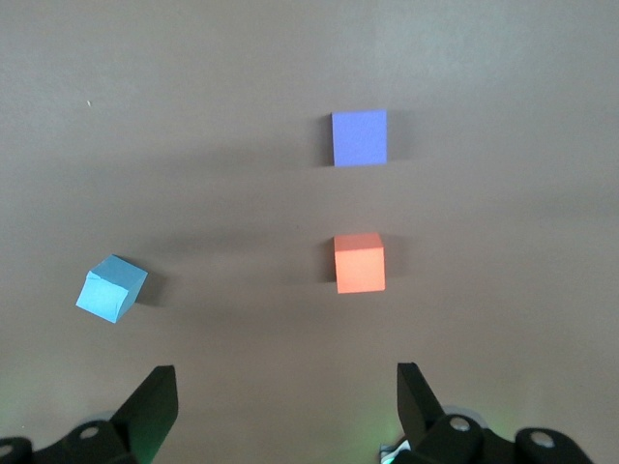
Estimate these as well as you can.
Operator: Figure out whether the point at column 523, row 391 or the point at column 353, row 59 is nearer the camera.
Robot: The point at column 353, row 59.
Operator: Give me the range from the camera to the point at column 96, row 410. Give it in mm.
Robot: Approx. 667mm.
Operator: Which sits in front relative to the camera, the point at column 31, row 268 or the point at column 602, row 108?
Robot: The point at column 602, row 108.
Operator: depth of the point at column 345, row 70
Give it in mm.
Robot: Approx. 458mm.
Operator: Can you tell how far the point at column 384, row 89 is from the camera, in mm?
Robot: Approx. 465mm.
